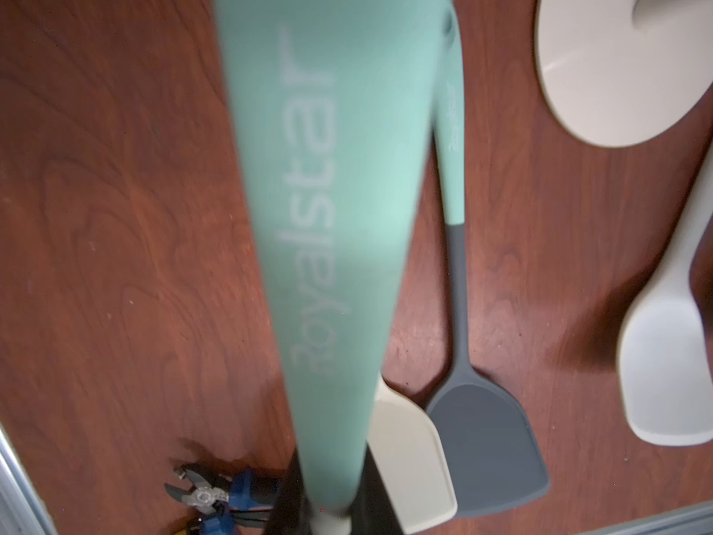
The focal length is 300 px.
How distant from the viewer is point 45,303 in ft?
0.570

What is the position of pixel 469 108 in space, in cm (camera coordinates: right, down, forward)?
(7.1, -9.4, 20.0)

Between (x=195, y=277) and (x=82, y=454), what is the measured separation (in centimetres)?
15.7

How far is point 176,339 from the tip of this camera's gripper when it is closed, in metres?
0.158

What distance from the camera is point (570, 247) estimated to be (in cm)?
24.1

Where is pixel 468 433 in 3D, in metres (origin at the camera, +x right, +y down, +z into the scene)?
(0.085, 0.121, 0.237)

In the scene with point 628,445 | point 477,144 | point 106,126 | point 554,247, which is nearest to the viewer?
point 106,126

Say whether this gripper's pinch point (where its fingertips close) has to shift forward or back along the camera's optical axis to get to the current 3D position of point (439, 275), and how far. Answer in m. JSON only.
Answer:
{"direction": "forward", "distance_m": 0.132}

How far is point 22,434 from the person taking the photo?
0.621ft

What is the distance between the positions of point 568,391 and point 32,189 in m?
0.419

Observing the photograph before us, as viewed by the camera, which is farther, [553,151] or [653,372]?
[653,372]

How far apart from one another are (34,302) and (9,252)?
0.103 feet

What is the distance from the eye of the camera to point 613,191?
236mm

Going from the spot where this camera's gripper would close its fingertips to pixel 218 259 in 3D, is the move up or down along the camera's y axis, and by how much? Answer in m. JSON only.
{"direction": "up", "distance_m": 0.058}

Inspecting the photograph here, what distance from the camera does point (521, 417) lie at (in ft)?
0.791

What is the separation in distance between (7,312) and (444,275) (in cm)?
29.1

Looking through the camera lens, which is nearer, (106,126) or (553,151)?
(106,126)

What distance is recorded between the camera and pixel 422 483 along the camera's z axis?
206mm

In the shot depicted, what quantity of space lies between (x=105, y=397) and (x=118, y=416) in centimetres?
1.6

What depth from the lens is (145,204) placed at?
174 millimetres

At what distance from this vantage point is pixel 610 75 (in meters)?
0.209

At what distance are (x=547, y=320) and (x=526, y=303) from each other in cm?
2.6

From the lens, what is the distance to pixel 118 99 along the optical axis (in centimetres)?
15.9

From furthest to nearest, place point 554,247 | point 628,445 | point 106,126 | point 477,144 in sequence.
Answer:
1. point 628,445
2. point 554,247
3. point 477,144
4. point 106,126

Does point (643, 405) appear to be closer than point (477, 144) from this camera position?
No

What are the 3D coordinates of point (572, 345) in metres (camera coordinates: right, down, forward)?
(0.180, 0.061, 0.266)

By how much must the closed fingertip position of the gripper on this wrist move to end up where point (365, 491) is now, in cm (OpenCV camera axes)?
(1.0, -0.6, -2.6)
